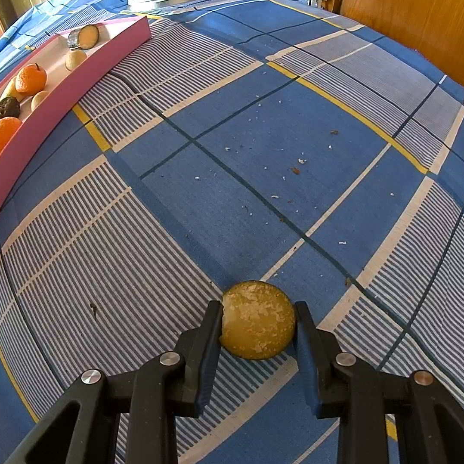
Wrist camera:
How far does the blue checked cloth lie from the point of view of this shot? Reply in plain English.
Maybe 17.1 cm.

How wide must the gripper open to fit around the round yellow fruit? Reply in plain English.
Something like 2.9 cm.

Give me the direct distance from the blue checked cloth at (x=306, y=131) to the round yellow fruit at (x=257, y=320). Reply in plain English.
That's roughly 13.3 cm.

